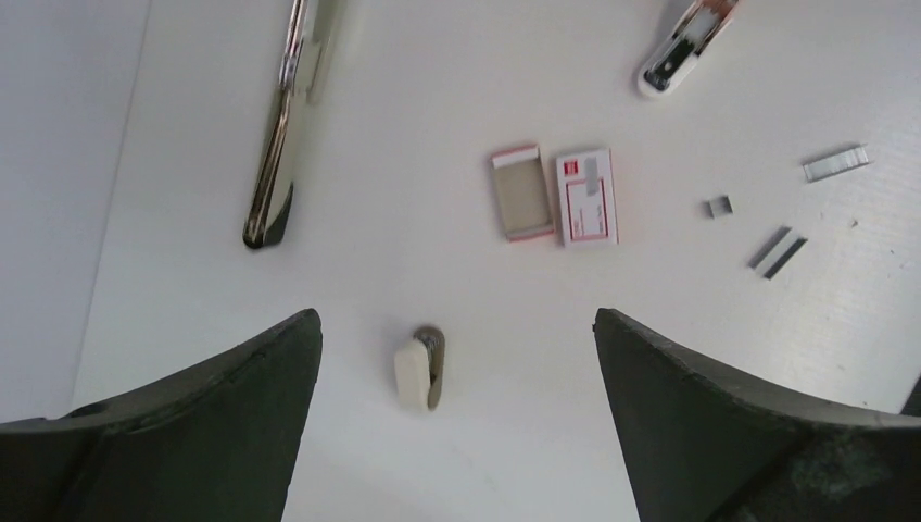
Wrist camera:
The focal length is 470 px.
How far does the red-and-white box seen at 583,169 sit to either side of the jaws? About 8.9 centimeters to the right, I think.
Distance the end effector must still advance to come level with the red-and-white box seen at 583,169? Approx. 18.6 centimeters.
